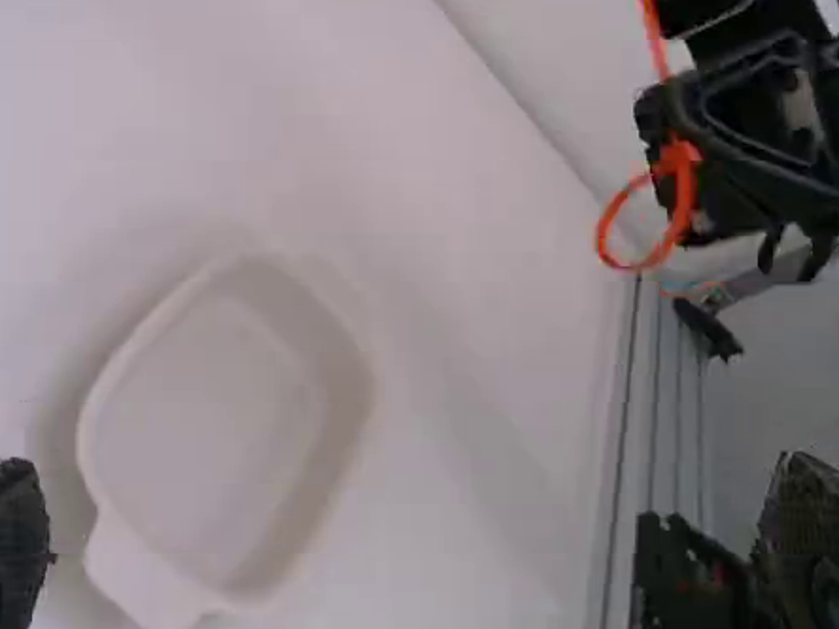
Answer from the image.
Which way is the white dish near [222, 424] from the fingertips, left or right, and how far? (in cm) For the fingers to line up with the white dish near [222, 424], the hand should shift 10 centimeters to the left.
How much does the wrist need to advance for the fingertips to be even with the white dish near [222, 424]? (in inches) Along where the gripper points, the separation between its tips and the white dish near [222, 424] is 10 inches.
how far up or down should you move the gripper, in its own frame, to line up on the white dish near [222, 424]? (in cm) The gripper's vertical error to the white dish near [222, 424], expressed in its own frame, is 21 centimeters down.
